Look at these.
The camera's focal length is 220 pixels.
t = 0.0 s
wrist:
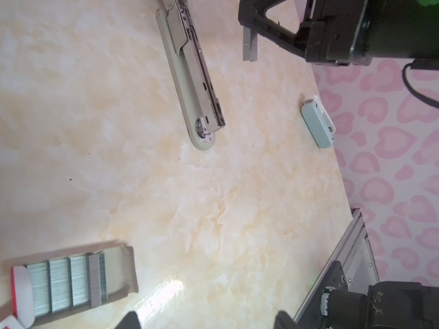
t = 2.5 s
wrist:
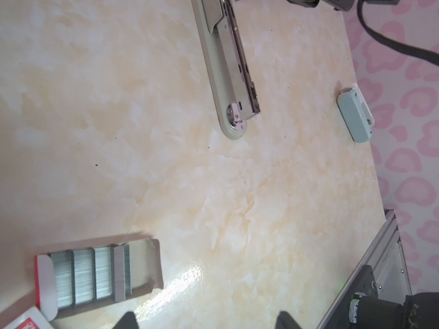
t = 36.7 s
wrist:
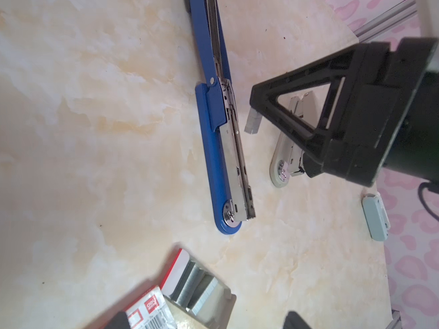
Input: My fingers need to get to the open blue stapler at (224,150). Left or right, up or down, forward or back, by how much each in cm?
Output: Right by 2.3 cm, up by 2.4 cm and forward by 16.5 cm
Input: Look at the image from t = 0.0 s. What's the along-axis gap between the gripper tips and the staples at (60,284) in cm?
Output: 6.1 cm
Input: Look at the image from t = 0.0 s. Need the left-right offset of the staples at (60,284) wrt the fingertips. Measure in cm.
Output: Left by 10.6 cm
